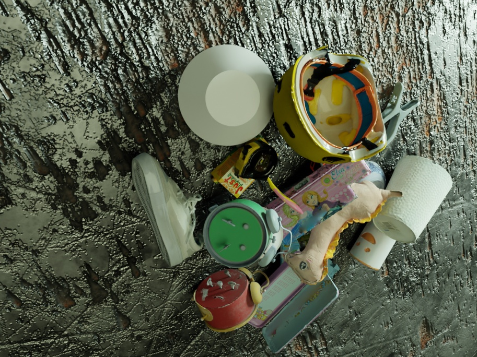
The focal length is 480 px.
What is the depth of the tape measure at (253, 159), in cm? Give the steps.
Opposite edges: (236, 162), (277, 161)
True size ≈ 7.5 cm
Apparent size = sqrt((277 - 236)^2 + (162 - 161)^2) = 41 px
Depth = focal length * true size / apparent size = 480 * 7.5 / 41 = 87.8 cm
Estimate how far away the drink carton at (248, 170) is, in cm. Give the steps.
Opposite edges: (222, 185), (273, 148)
True size ≈ 12.0 cm
Apparent size = sqrt((273 - 222)^2 + (185 - 148)^2) = 63 px
Depth = focal length * true size / apparent size = 480 * 12.0 / 63 = 91.4 cm
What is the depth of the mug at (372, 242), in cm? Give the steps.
Opposite edges: (381, 232), (362, 264)
True size ≈ 9.1 cm
Apparent size = sqrt((381 - 362)^2 + (264 - 232)^2) = 37 px
Depth = focal length * true size / apparent size = 480 * 9.1 / 37 = 118.1 cm
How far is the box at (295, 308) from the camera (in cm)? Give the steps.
Opposite edges: (263, 336), (338, 266)
True size ≈ 22.8 cm
Apparent size = sqrt((338 - 263)^2 + (336 - 266)^2) = 103 px
Depth = focal length * true size / apparent size = 480 * 22.8 / 103 = 106.3 cm
